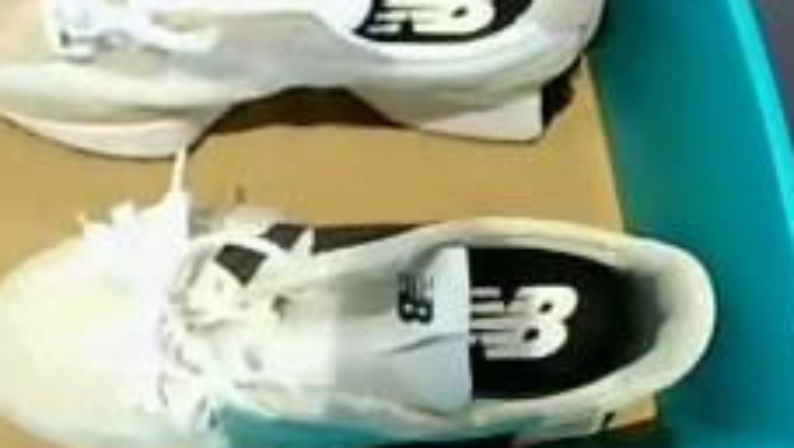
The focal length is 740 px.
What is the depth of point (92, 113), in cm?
29.8
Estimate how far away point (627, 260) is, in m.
0.243
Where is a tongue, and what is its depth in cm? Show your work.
Location: (390, 341)
Opposite edges: (288, 329), (466, 329)
Span in pixels = 466 - 288 = 178 px
Physical span ~ 5.6 cm
Distance from the camera = focal length * physical span / span in pixels = 740 * 5.6 / 178 = 23.3 cm
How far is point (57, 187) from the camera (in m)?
0.335
